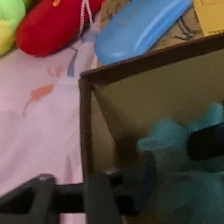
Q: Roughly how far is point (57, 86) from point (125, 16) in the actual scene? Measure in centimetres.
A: 11.2 centimetres.
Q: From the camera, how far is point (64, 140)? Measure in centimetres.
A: 30.1 centimetres.
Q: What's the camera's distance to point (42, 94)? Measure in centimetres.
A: 35.5 centimetres.
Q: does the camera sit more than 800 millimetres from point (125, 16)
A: Nope.
